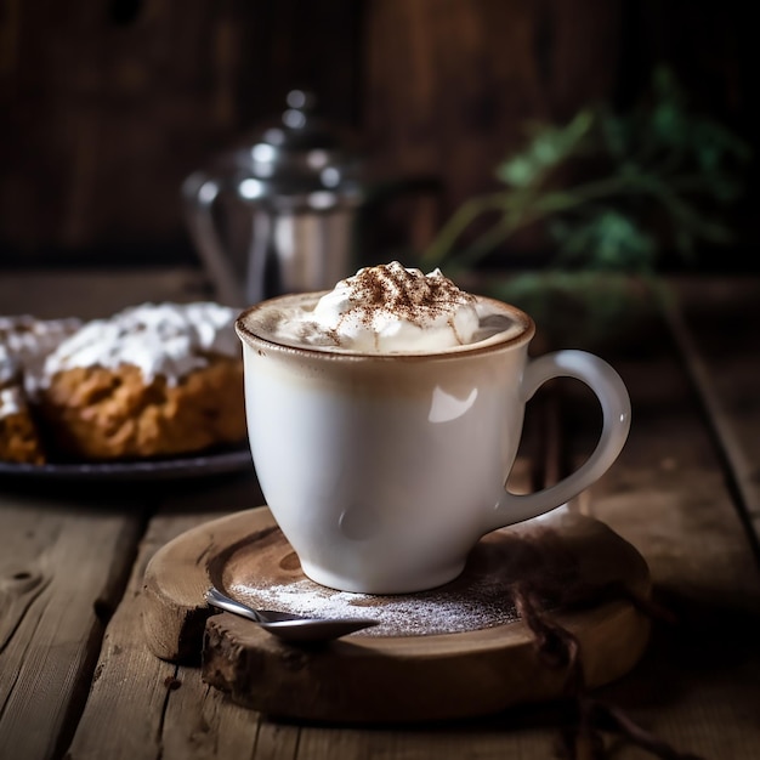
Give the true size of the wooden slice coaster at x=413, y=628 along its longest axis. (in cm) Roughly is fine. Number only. 16
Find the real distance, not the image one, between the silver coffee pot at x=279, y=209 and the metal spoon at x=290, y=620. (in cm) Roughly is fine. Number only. 50
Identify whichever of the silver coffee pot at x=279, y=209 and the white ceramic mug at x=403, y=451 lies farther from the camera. silver coffee pot
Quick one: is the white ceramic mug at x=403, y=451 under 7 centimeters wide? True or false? False.
